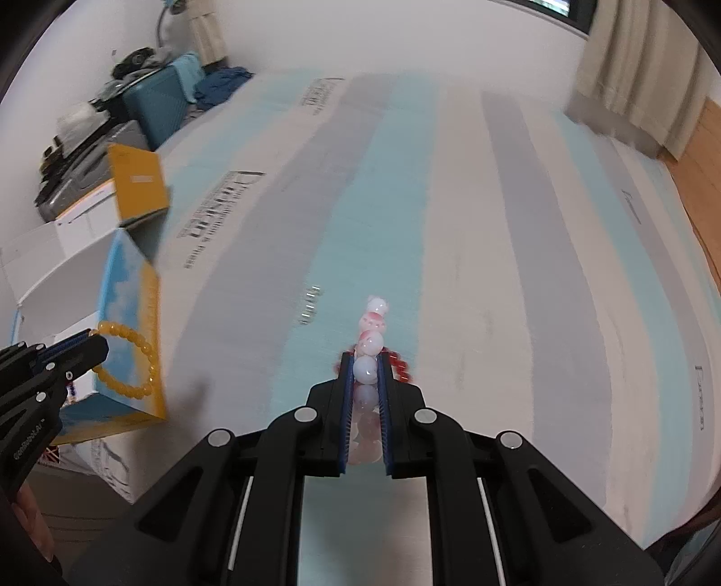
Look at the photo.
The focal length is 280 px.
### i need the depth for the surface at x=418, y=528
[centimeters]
20.0 cm.

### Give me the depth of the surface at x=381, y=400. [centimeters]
8.6 cm.

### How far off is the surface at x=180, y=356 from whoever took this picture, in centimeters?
28.7 cm.

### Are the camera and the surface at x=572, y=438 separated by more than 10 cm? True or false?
True.

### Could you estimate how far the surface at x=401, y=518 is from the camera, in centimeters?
20.7 cm.

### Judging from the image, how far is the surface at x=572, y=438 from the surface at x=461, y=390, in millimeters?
172 mm.

